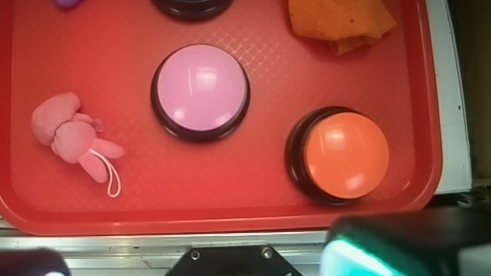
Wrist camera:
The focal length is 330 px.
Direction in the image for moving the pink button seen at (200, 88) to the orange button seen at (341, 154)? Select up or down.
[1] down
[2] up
[1] down

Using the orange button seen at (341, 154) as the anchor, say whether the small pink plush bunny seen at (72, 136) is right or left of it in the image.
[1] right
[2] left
[2] left

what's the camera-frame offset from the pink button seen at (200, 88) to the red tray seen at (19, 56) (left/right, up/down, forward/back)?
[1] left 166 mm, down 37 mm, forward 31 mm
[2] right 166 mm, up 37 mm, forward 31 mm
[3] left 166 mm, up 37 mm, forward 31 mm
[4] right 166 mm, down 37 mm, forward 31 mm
[3] left 166 mm, up 37 mm, forward 31 mm

